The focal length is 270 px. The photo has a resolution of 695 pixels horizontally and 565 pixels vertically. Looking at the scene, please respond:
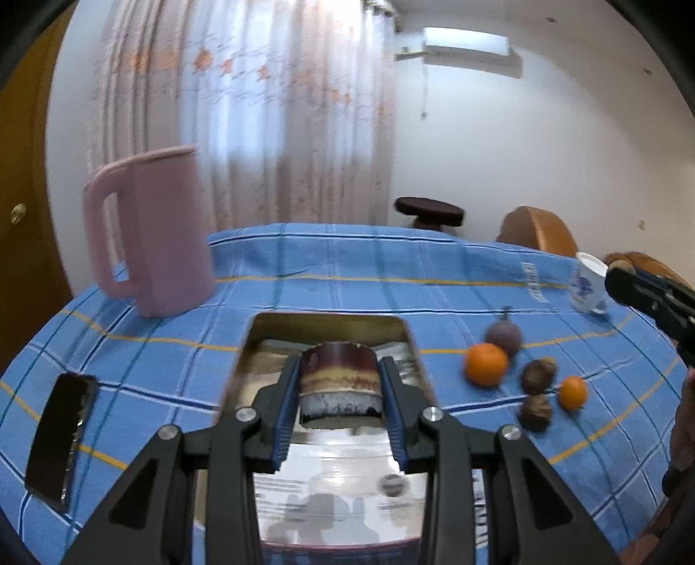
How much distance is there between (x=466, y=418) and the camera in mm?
199

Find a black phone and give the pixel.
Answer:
(60, 434)

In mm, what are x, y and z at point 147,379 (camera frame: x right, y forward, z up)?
(-192, 205, -82)

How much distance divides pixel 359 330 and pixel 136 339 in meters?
0.27

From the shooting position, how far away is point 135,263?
25.8 cm

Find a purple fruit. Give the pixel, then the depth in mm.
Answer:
[502, 337], 245 mm

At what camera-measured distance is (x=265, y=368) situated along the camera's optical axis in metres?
0.24

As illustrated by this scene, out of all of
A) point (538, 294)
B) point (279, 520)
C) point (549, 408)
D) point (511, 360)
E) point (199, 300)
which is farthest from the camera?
point (538, 294)

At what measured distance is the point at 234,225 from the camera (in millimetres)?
1148

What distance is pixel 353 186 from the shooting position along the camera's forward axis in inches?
76.02

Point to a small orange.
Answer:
[573,392]

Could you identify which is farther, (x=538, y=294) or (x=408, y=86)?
(x=408, y=86)

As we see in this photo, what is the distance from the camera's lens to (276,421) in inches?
2.94

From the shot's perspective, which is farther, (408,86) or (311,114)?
(408,86)

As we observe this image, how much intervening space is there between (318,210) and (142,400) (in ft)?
5.00

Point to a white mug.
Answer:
(588, 283)

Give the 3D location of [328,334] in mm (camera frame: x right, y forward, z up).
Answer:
(-12, 265, -38)

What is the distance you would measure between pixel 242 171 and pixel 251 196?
134mm

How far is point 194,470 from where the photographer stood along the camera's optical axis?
0.201 ft

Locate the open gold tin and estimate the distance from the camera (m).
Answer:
[329,321], 0.257 m

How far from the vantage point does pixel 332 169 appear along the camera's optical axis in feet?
5.26

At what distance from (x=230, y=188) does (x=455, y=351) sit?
1112 mm

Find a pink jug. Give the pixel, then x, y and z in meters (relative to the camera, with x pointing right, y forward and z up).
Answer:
[152,234], at (-0.225, 0.254, 0.075)
